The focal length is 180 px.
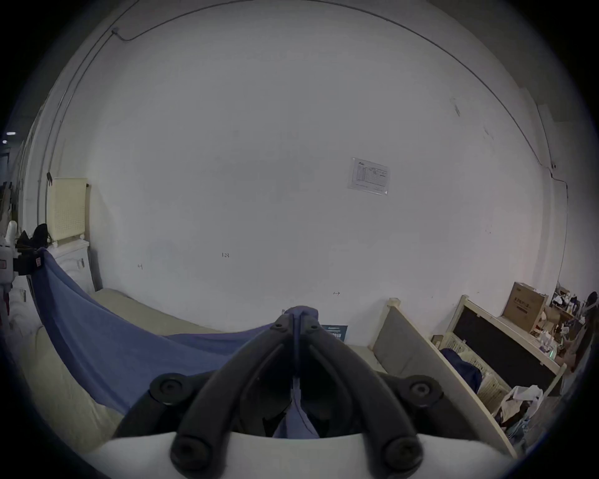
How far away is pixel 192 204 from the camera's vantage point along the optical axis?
2.633ft

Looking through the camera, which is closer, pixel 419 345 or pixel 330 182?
pixel 419 345

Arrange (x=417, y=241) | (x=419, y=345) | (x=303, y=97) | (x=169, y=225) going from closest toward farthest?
(x=419, y=345) → (x=303, y=97) → (x=169, y=225) → (x=417, y=241)

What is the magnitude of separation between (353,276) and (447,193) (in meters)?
0.823

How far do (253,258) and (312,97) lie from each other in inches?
35.43

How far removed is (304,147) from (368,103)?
1.547 ft

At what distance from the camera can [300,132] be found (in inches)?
30.28

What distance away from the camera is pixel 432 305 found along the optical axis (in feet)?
3.224

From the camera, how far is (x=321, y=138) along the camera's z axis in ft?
2.557

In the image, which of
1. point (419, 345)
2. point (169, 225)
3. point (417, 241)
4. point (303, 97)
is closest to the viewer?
point (419, 345)

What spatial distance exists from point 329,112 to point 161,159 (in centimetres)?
95.7

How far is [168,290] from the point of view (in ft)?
2.853

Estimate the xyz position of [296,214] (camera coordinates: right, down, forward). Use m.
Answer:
(-0.015, -0.123, 0.839)

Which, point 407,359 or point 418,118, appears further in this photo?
point 418,118

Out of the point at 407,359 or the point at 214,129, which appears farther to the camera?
the point at 214,129

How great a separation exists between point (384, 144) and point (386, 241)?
0.529m

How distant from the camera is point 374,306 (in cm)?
94.6

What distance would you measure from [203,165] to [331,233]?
2.429ft

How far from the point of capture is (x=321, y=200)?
0.834 m

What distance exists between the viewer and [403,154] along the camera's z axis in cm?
80.6

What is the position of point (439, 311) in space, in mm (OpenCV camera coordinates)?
(1065, 543, 1001)

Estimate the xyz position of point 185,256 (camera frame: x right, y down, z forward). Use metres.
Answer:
(-0.623, 0.093, 0.845)

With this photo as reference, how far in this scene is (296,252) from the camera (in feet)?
2.859
